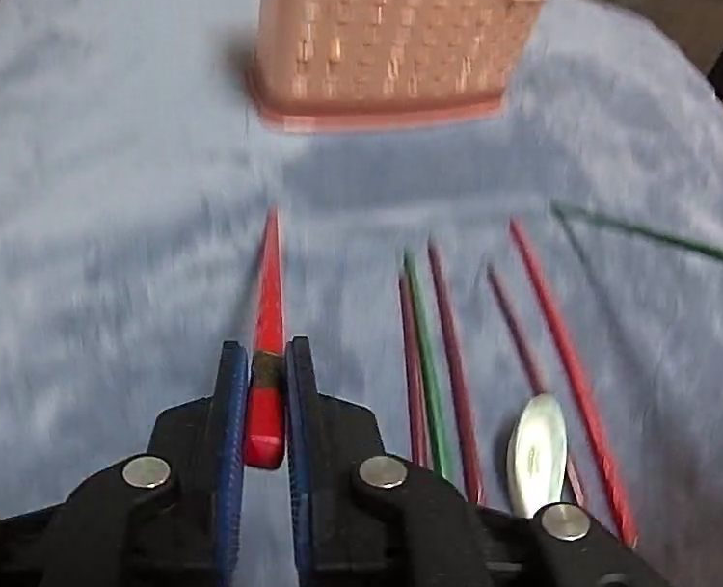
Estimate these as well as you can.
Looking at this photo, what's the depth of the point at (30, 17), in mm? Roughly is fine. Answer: about 373 mm
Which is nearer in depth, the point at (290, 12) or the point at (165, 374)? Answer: the point at (165, 374)
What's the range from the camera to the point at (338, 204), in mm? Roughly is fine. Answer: about 338 mm
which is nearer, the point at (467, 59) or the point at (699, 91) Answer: the point at (467, 59)
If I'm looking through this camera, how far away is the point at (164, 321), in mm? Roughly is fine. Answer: about 272 mm
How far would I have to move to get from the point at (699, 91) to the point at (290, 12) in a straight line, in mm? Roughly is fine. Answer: about 474 mm
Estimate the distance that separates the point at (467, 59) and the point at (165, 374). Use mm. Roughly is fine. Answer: about 271 mm
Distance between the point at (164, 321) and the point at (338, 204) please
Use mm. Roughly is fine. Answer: about 123 mm
